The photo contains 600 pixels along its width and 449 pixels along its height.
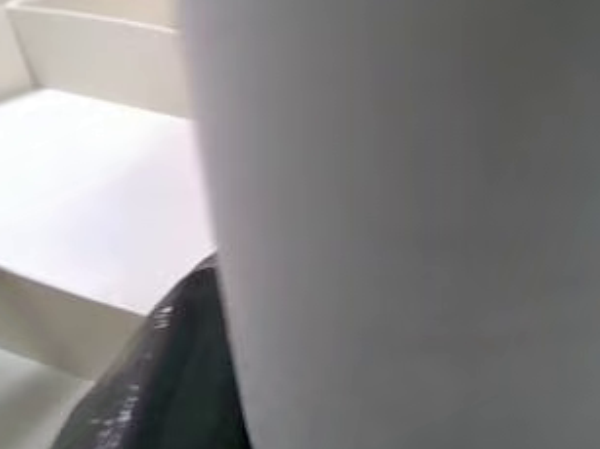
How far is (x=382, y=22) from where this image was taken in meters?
0.042

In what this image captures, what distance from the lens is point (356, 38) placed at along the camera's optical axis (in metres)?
0.043

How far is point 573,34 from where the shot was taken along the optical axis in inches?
1.58

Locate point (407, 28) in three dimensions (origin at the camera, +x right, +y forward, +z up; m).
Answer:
(0.006, 0.042, 0.011)

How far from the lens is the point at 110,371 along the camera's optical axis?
7.0cm

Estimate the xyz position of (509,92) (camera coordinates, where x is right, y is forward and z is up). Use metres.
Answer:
(0.011, 0.042, 0.007)

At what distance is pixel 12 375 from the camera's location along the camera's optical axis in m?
0.244

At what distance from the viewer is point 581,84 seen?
0.137ft

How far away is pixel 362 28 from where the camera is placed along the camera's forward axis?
4.3 cm

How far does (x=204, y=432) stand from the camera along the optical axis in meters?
0.061

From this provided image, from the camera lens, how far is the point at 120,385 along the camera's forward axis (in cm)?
6.6
